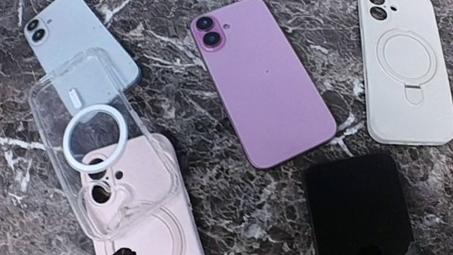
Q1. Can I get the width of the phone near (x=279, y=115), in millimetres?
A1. Best guess: 69 mm.

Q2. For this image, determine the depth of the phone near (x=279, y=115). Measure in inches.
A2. Close to 10.0 in.

